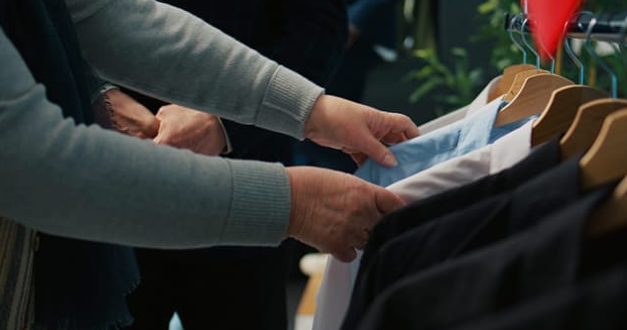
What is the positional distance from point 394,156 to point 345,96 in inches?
69.7

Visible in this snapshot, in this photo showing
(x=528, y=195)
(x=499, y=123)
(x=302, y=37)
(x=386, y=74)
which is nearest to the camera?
(x=528, y=195)

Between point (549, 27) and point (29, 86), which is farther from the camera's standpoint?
point (549, 27)

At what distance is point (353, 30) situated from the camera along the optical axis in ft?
9.57

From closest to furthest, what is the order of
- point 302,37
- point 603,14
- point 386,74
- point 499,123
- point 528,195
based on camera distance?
point 528,195
point 603,14
point 499,123
point 302,37
point 386,74

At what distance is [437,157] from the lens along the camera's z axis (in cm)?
105

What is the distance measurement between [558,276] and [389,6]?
248 centimetres

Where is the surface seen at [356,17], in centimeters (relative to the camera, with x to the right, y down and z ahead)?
(16, -56, 290)

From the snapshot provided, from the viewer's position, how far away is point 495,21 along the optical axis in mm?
2411

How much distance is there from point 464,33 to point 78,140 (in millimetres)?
3511

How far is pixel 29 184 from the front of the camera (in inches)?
29.3

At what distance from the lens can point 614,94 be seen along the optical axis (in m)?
0.92

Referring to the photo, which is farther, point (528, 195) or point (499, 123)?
point (499, 123)

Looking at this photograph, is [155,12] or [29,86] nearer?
[29,86]

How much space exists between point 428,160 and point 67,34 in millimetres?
518

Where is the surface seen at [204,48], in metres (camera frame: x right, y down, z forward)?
(-0.16, -0.17, 1.10)

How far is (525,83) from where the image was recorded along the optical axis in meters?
1.03

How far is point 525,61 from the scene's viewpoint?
127cm

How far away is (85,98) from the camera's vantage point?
1.07 meters

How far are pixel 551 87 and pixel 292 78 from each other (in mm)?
354

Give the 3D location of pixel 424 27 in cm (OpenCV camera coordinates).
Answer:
(61, -76, 421)

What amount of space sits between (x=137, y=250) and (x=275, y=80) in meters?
0.56

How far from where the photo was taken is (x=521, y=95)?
1.04 metres
